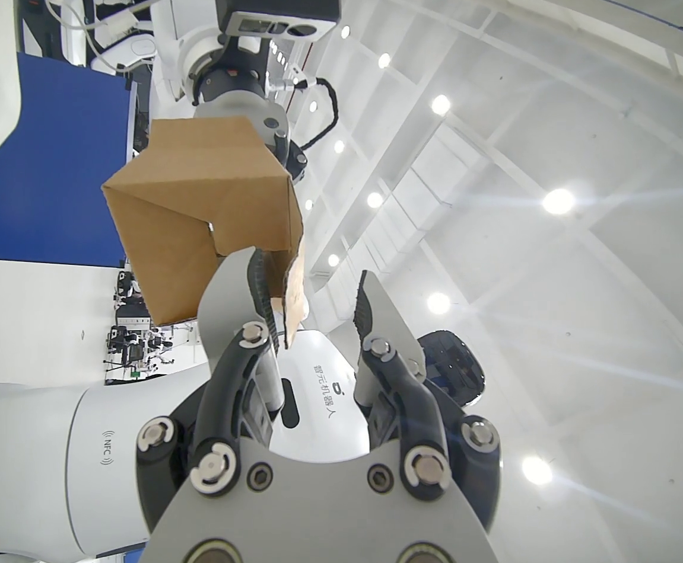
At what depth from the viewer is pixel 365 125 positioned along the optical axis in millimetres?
5908

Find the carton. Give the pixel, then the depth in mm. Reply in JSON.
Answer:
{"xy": [198, 208], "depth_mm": 124}

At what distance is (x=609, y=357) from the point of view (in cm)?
352.7

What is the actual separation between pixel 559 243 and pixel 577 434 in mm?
2552

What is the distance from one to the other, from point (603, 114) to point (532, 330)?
3.120 meters

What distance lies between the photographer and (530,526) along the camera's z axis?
11.727ft

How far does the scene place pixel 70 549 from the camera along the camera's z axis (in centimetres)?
26.5

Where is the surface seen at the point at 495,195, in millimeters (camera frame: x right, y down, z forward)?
(2515, -1414, 4768)

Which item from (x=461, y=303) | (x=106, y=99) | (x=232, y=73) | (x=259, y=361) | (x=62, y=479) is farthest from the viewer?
(x=461, y=303)

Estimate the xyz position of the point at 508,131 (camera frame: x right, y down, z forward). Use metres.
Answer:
(2.674, -2.401, 4.588)

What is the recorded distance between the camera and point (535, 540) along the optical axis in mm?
3467

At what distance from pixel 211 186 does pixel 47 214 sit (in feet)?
3.657

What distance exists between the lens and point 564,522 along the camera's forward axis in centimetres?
332.6

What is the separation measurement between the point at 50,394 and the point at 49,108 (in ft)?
2.798

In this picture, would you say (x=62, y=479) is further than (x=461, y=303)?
No

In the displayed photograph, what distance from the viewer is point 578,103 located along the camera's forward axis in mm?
3929

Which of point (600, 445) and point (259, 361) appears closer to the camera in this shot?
point (259, 361)

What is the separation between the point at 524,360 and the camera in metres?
4.357
